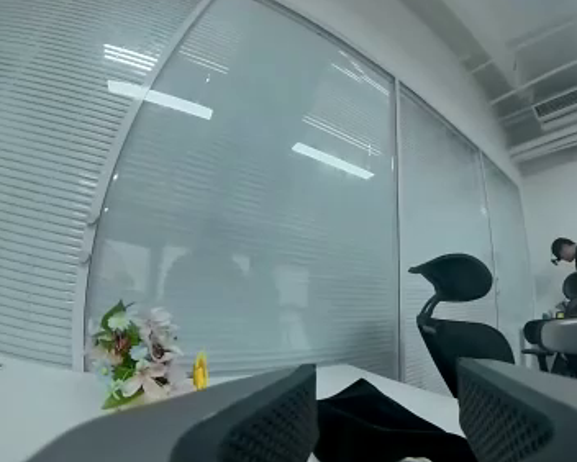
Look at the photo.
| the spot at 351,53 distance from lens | 122.4cm. |
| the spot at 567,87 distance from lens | 138.7cm. |
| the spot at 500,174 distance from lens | 185.8cm. |
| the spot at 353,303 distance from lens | 91.3cm. |
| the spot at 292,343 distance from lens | 79.8cm. |
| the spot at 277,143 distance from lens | 93.1cm. |
